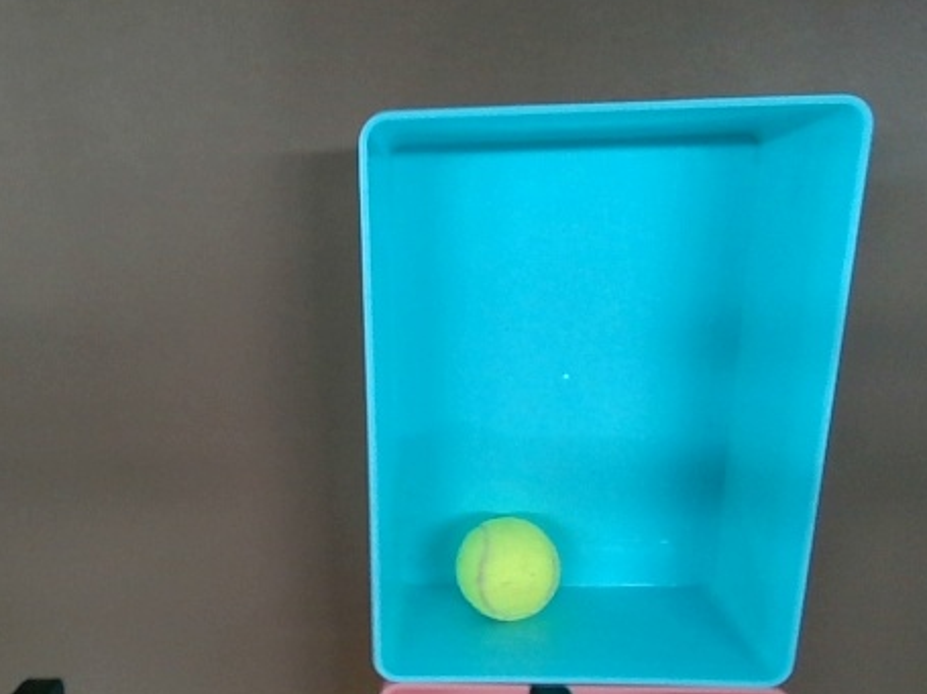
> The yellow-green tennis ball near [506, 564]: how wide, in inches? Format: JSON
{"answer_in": 2.5}
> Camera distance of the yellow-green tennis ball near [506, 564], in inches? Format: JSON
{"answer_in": 19.3}
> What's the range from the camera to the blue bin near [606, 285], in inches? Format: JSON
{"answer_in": 19.2}
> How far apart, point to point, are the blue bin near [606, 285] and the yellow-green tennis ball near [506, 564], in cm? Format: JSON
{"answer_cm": 18.3}
